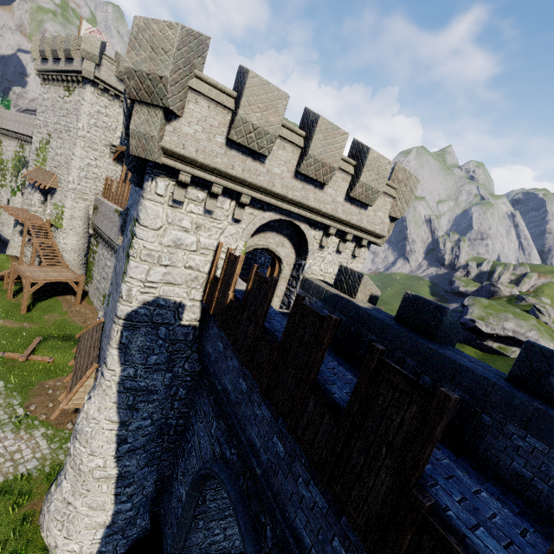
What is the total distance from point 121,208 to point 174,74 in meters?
20.9

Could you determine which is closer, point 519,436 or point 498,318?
point 519,436

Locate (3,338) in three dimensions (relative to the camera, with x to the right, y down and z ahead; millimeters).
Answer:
(-19180, 4347, 19453)

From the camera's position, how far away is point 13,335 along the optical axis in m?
20.1

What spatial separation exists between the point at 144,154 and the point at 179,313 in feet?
16.7

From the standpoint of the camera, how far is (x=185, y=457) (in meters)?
10.6

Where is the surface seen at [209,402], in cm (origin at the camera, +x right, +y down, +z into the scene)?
(-232, 433, 959)

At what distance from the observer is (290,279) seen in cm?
1225

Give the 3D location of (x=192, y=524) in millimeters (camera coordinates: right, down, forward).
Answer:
(-2983, 8734, 9789)

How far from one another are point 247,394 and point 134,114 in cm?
776

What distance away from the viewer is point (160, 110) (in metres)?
7.11

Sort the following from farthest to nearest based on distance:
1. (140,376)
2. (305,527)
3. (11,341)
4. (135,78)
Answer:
(11,341)
(140,376)
(135,78)
(305,527)

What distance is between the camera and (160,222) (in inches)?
335

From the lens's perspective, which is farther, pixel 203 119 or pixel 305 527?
pixel 203 119

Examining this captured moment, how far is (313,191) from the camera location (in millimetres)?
10172

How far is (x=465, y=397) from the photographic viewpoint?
6047mm

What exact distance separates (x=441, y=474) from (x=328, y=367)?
2317 millimetres

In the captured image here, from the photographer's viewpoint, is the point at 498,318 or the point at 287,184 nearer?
the point at 287,184

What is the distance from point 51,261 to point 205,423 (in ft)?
90.5

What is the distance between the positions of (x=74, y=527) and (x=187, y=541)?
3941 mm

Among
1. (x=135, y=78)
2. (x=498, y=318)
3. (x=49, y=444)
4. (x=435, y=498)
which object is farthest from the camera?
(x=498, y=318)

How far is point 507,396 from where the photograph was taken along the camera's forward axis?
17.9 ft

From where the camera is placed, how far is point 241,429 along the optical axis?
656 cm
